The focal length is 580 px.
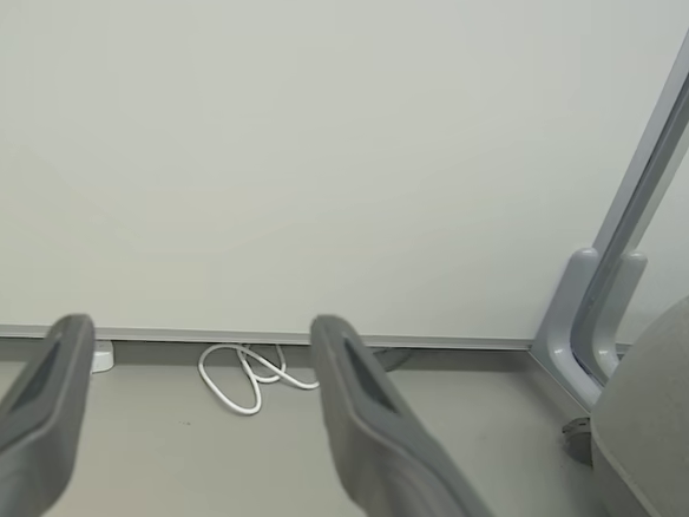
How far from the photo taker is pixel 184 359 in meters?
0.84

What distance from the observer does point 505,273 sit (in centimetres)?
87.5

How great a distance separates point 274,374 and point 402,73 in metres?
0.45

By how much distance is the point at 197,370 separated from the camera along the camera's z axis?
82.8 centimetres

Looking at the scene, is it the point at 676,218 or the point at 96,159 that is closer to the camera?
the point at 96,159

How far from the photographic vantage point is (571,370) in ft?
2.99

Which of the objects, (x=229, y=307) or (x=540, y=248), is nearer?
(x=229, y=307)

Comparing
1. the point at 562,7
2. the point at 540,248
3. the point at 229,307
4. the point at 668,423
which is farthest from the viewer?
the point at 540,248

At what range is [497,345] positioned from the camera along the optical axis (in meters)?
0.94

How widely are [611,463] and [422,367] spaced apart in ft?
1.07

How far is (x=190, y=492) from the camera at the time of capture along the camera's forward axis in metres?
0.64

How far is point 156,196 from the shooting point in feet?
2.23

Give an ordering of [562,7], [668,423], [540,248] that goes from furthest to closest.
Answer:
[540,248] > [562,7] > [668,423]

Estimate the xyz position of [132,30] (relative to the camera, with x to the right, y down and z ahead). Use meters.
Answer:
(-0.221, -0.243, 0.590)

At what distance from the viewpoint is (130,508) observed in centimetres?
59.6

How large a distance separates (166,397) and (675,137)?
744mm

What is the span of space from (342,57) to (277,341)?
38.9 cm

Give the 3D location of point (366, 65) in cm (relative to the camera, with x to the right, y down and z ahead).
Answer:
(2.2, -21.6, 68.0)

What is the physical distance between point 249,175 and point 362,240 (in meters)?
0.18

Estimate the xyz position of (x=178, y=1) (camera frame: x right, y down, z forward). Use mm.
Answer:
(-170, -267, 591)

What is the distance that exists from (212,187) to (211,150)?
0.05 metres

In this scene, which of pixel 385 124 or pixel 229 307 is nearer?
pixel 385 124

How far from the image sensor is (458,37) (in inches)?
27.34
